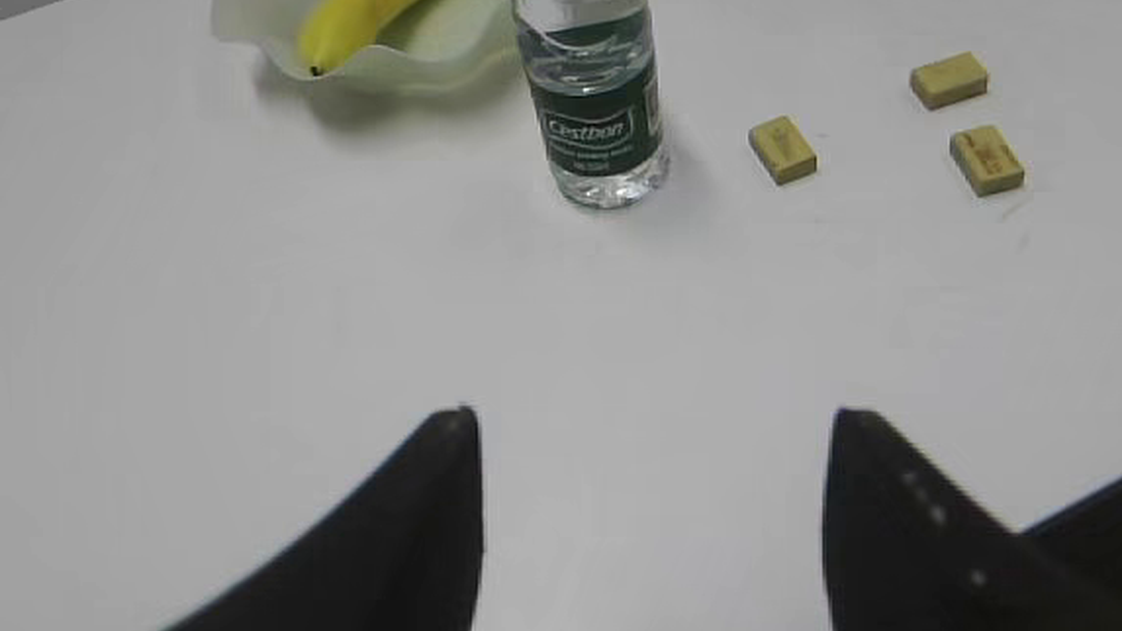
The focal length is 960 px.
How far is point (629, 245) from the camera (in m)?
0.45
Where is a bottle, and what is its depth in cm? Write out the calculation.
Pixel: (580, 4)
Endpoints: (518, 32), (648, 10)
Size in pixels = √((648 − 518)² + (32 − 10)²) = 132 px
Real size ≈ 5.4 cm
Depth = focal length × real size ÷ size in pixels = 960 × 5.4 ÷ 132 = 39.3 cm
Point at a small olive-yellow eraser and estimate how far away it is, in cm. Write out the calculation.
Pixel: (985, 157)
Endpoints: (968, 129), (1006, 191)
Size in pixels = √((1006 − 968)² + (191 − 129)²) = 73 px
Real size ≈ 3.4 cm
Depth = focal length × real size ÷ size in pixels = 960 × 3.4 ÷ 73 = 44.7 cm
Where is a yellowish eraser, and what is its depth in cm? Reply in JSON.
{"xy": [780, 145], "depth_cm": 46.5}
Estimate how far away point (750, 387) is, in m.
0.39
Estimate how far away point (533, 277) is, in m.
0.44
